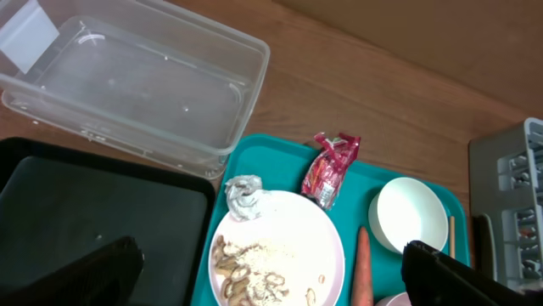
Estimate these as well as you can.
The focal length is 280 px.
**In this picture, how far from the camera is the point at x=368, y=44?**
59.7 cm

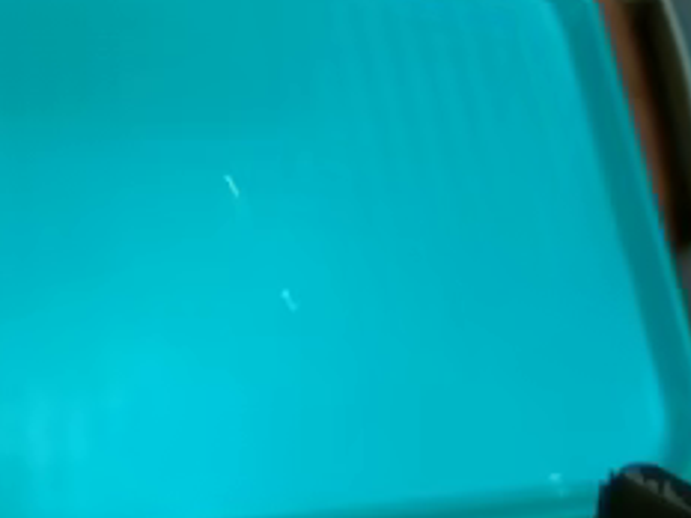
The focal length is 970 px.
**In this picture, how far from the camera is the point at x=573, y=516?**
48.3 cm

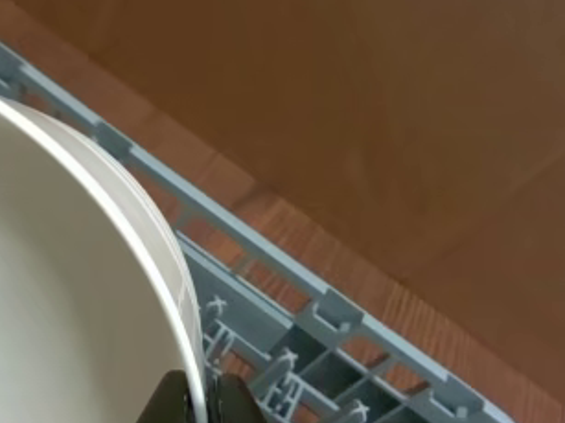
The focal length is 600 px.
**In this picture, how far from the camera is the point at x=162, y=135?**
55.4 cm

